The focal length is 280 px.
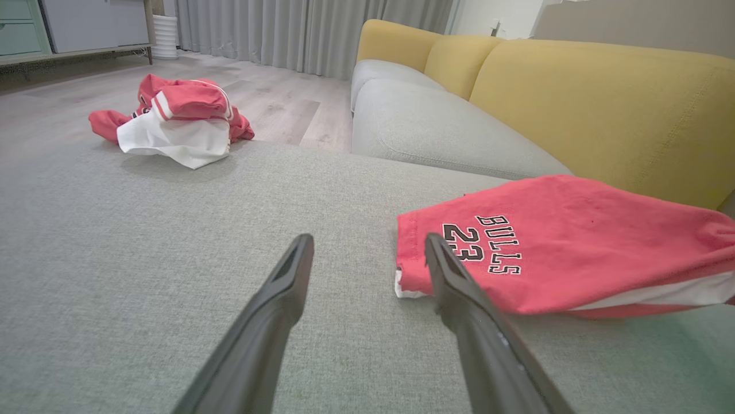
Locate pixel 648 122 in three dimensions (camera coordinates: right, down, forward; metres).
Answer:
(0.633, -0.220, 0.602)

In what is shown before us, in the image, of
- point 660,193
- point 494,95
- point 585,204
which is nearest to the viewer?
point 585,204

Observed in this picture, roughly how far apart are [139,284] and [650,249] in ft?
1.226

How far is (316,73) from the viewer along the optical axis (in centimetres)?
341.1

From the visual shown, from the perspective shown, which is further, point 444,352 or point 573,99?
point 573,99

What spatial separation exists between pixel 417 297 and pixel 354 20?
3.739m

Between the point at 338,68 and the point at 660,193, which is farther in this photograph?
the point at 338,68

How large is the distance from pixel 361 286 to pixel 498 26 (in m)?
2.472

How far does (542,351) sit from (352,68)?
375.2 cm

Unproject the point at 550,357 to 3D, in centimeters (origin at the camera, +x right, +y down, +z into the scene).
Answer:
(12.5, 9.4, 18.7)

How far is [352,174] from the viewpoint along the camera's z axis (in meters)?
0.353

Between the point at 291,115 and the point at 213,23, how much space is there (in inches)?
93.34

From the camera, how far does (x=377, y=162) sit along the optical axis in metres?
0.415

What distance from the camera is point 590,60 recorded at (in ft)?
2.634

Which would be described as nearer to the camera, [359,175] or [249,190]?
[249,190]

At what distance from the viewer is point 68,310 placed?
0.153 m

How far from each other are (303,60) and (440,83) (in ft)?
6.768

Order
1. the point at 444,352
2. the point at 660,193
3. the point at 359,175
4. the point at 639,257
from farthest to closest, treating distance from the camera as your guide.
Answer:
the point at 660,193 → the point at 359,175 → the point at 639,257 → the point at 444,352

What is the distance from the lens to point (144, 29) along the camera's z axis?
7.017ft

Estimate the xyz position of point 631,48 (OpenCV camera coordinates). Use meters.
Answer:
(0.718, -0.467, 0.721)

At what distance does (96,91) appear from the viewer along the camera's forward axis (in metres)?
1.532

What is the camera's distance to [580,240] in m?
0.233

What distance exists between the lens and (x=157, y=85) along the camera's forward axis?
309mm
